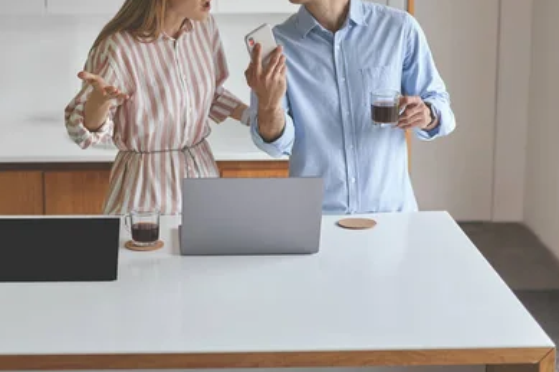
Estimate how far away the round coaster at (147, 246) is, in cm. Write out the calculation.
Edges: (124, 246), (163, 245)
Physical size: about 9.9 cm
Apparent size = sqrt((163 - 124)^2 + (246 - 245)^2) = 39 px
Focal length: about 990 px
Distance = focal length * physical size / apparent size = 990 * 9.9 / 39 = 251.3 cm
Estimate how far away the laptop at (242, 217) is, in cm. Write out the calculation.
Edges: (181, 217), (322, 217)
Physical size: about 33.7 cm
Apparent size = 322 - 181 = 141 px
Distance = focal length * physical size / apparent size = 990 * 33.7 / 141 = 236.6 cm
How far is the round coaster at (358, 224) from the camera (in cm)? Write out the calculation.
Edges: (336, 223), (376, 223)
Physical size: about 10.8 cm
Apparent size = 376 - 336 = 40 px
Distance = focal length * physical size / apparent size = 990 * 10.8 / 40 = 267.3 cm
